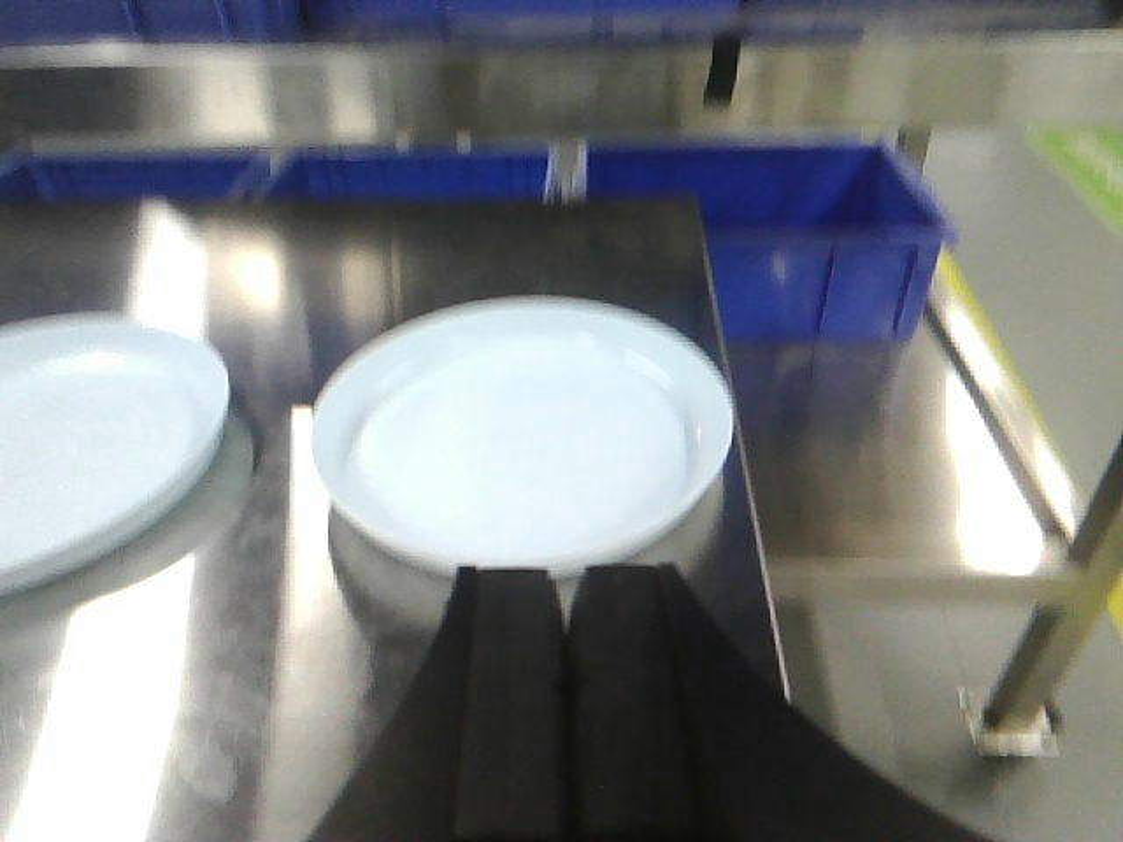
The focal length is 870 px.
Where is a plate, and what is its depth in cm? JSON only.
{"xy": [504, 430], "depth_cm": 39.9}
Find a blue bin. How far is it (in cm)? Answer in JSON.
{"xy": [829, 218], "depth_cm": 131.3}
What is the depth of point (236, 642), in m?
0.315
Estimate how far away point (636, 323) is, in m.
0.434
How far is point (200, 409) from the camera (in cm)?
42.1
